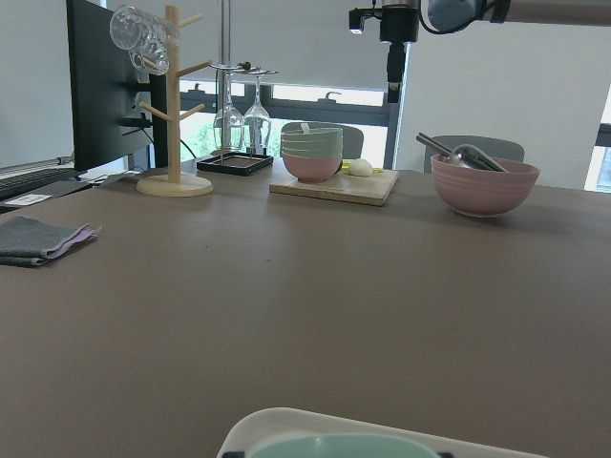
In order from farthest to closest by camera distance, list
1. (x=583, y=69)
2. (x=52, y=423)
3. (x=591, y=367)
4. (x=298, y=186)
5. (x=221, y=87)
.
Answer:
(x=583, y=69), (x=221, y=87), (x=298, y=186), (x=591, y=367), (x=52, y=423)

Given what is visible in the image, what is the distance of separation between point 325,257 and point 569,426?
13.35 inches

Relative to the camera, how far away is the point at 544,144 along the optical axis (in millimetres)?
2043

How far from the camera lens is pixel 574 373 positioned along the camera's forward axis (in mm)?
373

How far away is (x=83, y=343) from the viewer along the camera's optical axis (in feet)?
1.218

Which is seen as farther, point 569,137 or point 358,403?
point 569,137

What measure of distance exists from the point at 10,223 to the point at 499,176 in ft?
2.449

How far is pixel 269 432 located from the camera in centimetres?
28.2

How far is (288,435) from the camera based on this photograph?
283mm

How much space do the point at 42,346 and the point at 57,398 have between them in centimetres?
7.4

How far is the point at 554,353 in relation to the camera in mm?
401

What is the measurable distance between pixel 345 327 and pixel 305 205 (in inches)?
17.14

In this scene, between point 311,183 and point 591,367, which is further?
point 311,183

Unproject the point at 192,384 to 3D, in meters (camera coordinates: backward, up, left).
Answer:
(-0.331, -0.114, 0.085)

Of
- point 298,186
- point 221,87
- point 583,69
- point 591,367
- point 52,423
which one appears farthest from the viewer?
point 583,69

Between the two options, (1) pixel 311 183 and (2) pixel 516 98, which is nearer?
(1) pixel 311 183

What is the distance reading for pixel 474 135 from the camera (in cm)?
209.8

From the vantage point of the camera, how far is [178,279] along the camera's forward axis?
50.0 cm

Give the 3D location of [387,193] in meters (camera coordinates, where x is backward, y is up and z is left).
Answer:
(-0.935, 0.081, -0.171)

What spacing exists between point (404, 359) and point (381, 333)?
4.1 centimetres

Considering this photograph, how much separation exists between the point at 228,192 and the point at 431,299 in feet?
1.735

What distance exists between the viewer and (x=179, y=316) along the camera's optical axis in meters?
0.423

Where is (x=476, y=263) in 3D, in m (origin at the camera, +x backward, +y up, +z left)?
(-0.602, -0.044, -0.232)
